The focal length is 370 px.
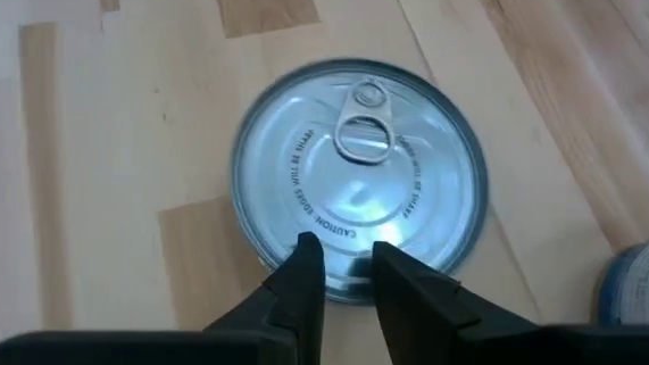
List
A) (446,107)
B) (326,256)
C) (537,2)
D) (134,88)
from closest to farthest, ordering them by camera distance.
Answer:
(326,256) < (446,107) < (134,88) < (537,2)

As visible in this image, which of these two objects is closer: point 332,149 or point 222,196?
point 332,149

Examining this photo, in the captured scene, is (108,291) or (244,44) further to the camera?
(244,44)

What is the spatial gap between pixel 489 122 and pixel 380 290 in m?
0.11

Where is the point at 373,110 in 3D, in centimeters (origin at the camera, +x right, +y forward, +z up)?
(1.6, 12.2, 2.4)

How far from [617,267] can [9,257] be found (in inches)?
8.95

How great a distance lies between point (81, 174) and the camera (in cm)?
13.9

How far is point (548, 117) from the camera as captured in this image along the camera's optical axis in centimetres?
17.0

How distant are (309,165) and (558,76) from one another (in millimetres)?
141

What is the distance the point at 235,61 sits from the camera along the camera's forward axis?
163 millimetres

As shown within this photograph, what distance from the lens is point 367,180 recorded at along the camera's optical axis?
4.55 inches

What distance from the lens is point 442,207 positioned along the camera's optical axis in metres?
0.12

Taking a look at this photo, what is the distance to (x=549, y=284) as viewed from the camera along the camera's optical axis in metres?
0.14

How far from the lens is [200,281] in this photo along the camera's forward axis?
0.13 metres

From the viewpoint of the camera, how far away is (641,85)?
0.18 m

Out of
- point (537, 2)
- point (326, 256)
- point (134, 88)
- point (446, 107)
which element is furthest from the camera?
point (537, 2)

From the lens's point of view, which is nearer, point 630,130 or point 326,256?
point 326,256

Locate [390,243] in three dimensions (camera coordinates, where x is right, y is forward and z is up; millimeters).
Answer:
(18, 103, -17)

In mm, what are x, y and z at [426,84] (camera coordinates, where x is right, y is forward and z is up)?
(36, 131, 34)

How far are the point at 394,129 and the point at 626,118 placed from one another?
0.13m

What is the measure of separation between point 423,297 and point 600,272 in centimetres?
12.4

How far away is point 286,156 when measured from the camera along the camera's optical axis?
0.12 m

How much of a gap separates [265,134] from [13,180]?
10.2 cm
